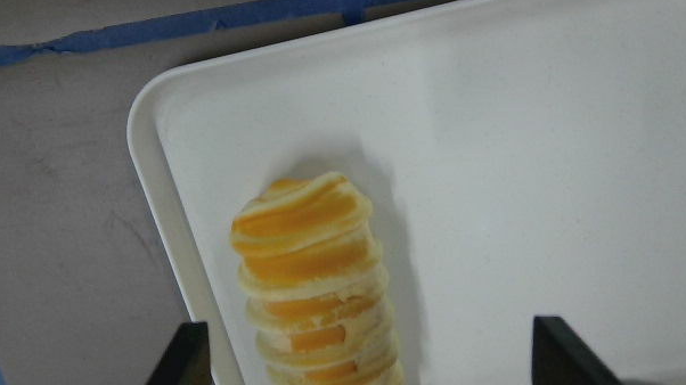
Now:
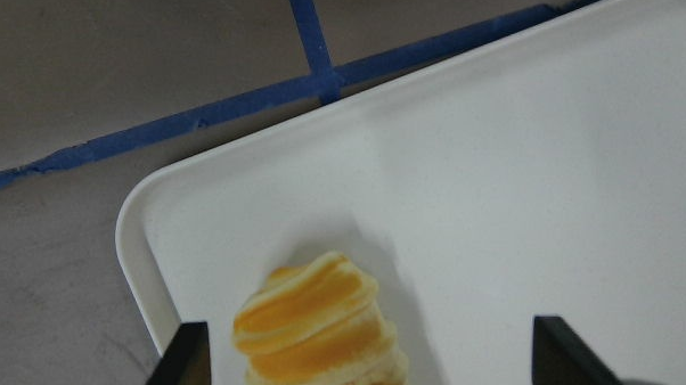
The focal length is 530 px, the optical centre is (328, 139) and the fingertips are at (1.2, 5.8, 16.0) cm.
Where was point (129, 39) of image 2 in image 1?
out of view
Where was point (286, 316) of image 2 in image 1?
[281, 226]
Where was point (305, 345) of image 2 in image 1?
[295, 255]
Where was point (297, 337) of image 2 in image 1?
[290, 248]
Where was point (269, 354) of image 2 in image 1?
[262, 258]
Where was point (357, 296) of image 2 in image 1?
[350, 218]
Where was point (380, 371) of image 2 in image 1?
[360, 286]
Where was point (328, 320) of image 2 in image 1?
[320, 236]
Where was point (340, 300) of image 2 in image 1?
[334, 219]
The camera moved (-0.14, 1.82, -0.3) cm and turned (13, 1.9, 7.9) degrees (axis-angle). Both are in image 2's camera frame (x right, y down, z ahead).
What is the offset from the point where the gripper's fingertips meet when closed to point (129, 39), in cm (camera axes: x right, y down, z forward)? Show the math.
Match in image 1: out of view, so can't triangulate
Estimated depth: about 23.9 cm
Right of the camera = (x - centre x) * depth / focal length = (129 - 328) * 23.9 / 530 = -9.0 cm
Down from the camera = (y - centre y) * depth / focal length = (39 - 139) * 23.9 / 530 = -4.5 cm
Offset = (right, down, depth) - fingertips = (-9.0, -4.5, 23.9) - (1.2, 5.8, 16.0) = (-10.2, -10.3, 7.9) cm
Between the fingers? no
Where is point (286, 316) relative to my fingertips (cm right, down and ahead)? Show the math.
Match in image 1: (281, 226)
Lens distortion: small
Corrected for the turn = (281, 226) rotated by (-13, -1.9, -7.9) degrees = (281, 364)
Shift in y = 364 - 316 = 48 px
Pixels from centre = 364 - 139 = 225 px
Depth = (focal length * move down - pixels from centre * move ahead) / shift = (530 * 1.82 - 225 * (-0.3)) / 48 = (964.6 - (-67.5)) / 48 = 1032.1 / 48 = 21.5 cm
Right of the camera = (x - centre x) * depth / focal length = (286 - 328) * 21.5 / 530 = -1.7 cm
Down from the camera = (y - centre y) * depth / focal length = (316 - 139) * 21.5 / 530 = 7.2 cm
Offset = (right, down, depth) - fingertips = (-1.7, 7.2, 21.5) - (1.2, 5.8, 16.0) = (-2.9, 1.4, 5.5) cm
Between the fingers? no
